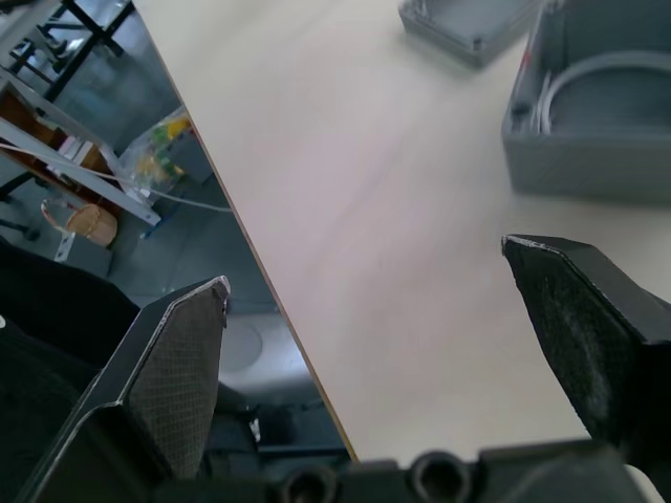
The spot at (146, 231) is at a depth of 137.0 cm.
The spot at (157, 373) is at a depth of 6.7 cm.
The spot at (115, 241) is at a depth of 140.9 cm.
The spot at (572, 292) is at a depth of 7.3 cm.
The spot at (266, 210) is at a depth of 25.7 cm.
